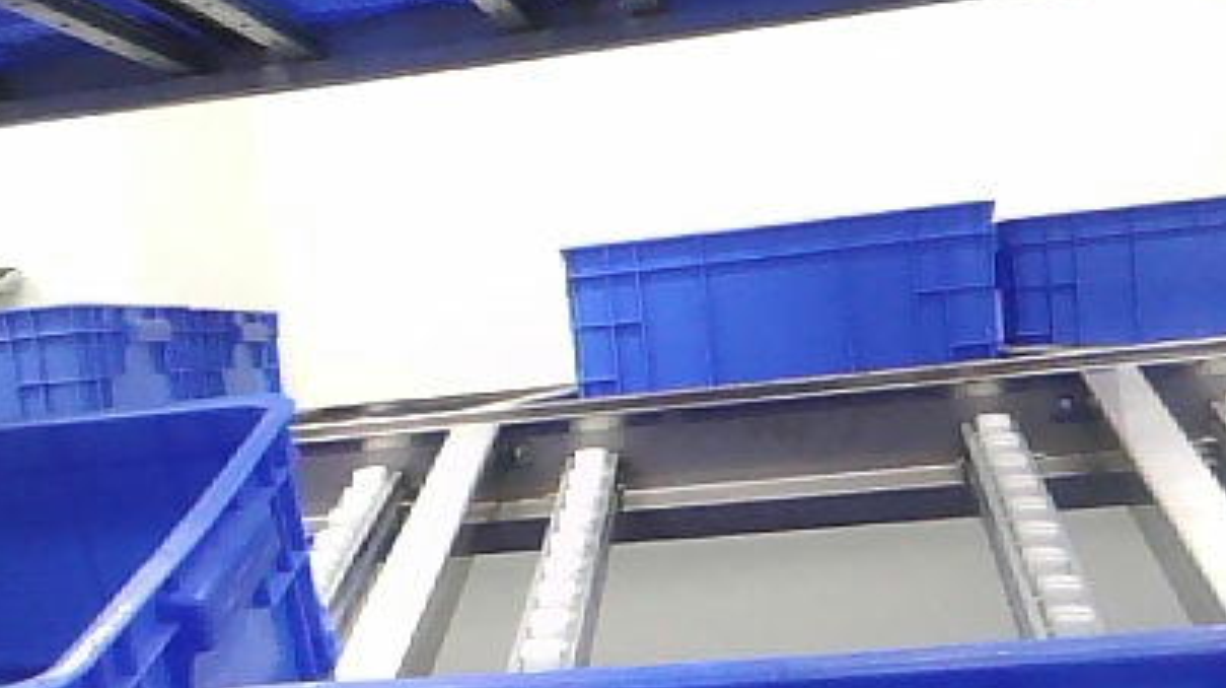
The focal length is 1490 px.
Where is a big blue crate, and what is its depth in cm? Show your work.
Location: (853, 293)
Edge pixels: (573, 325), (993, 278)
Size in the image = √((993 - 573)² + (325 - 278)²) = 423 px
True size ≈ 42.4 cm
Depth = focal length · true size / size in the image = 1490 · 42.4 / 423 = 149.4 cm
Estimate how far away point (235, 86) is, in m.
2.209
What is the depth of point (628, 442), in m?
1.183
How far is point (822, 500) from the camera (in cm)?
115.2
